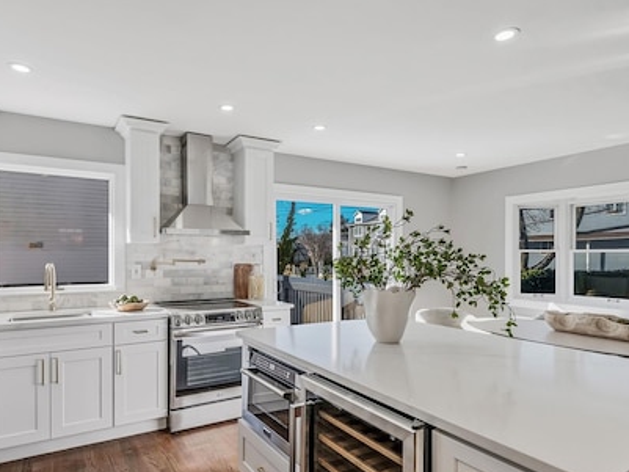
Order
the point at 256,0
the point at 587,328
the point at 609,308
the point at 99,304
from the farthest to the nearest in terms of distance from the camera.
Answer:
the point at 609,308, the point at 99,304, the point at 587,328, the point at 256,0

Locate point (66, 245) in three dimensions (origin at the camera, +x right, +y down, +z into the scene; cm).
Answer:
(-212, 8, 357)

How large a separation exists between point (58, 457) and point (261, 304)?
73.1 inches

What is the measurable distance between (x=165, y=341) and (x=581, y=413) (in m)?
2.81

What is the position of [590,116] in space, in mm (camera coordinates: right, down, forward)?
(2255, -968, 3753)

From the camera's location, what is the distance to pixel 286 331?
233 centimetres

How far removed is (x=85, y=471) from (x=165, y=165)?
2.59m

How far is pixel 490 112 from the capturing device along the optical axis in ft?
11.7

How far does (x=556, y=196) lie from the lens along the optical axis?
17.2 feet

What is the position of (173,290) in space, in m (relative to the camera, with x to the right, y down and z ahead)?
(-1.34, 0.52, 3.98)

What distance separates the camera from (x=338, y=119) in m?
3.73

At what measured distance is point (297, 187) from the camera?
16.2 feet

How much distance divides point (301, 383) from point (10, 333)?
215cm

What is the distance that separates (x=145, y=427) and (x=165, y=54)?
2.62 metres

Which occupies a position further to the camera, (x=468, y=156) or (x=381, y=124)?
(x=468, y=156)

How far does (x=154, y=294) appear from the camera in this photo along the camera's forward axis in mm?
3874

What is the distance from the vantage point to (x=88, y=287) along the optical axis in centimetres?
359

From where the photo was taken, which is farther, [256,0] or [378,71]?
[378,71]

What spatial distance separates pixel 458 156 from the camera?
5025 mm

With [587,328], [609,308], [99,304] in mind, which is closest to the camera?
[587,328]

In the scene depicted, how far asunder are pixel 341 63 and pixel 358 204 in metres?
2.88

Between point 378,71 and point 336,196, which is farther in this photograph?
point 336,196

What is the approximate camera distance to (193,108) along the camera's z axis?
3.40 meters
